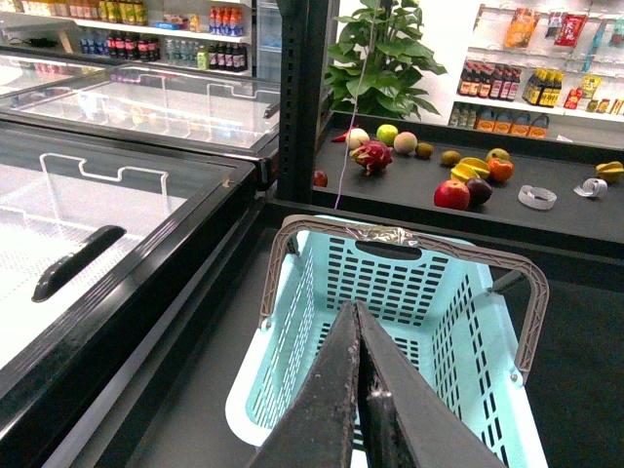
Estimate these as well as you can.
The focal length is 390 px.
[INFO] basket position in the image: (390, 283)
